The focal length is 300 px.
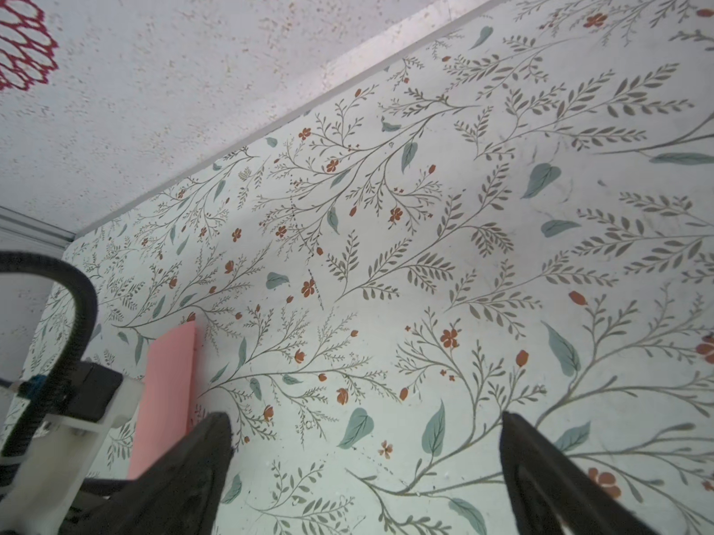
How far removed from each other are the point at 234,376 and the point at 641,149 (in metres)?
0.379

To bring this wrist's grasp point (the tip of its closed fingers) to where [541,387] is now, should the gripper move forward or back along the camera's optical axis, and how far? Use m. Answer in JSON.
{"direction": "forward", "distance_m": 0.088}

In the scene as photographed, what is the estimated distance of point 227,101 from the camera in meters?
0.431

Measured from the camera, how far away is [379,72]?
34.5cm

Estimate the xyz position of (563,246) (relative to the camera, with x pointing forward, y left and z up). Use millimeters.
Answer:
(201, -142, 14)

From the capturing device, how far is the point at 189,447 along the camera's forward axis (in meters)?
0.079

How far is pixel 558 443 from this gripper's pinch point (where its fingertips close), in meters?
0.146

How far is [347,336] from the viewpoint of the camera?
0.259 meters

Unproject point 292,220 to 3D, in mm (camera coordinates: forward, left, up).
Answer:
(338, 72, 50)

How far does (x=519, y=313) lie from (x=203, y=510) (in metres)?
0.196

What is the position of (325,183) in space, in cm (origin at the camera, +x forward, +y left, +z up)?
(33.0, 3.4, 8.7)

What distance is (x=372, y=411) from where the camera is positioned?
0.754ft

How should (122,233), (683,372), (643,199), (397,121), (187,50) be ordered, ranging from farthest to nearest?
1. (122,233)
2. (187,50)
3. (397,121)
4. (643,199)
5. (683,372)

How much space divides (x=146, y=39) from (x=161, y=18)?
3.3 centimetres

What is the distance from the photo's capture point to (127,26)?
34.4 centimetres

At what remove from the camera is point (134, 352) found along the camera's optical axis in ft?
1.316

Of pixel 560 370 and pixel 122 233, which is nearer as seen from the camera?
pixel 560 370

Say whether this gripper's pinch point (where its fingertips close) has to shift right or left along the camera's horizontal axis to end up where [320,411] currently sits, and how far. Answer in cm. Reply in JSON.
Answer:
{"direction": "left", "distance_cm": 3.2}

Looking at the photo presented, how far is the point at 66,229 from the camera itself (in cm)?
67.3

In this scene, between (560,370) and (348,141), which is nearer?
(560,370)

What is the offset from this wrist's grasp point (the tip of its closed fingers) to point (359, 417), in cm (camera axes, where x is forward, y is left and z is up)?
(13.7, -0.1, -6.0)

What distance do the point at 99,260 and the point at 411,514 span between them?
2.032 feet

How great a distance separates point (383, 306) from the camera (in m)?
0.252

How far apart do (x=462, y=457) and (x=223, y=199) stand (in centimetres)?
39.1

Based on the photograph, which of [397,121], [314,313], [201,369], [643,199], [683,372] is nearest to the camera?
[683,372]

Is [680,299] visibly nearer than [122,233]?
Yes

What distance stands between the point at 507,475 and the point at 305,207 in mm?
290
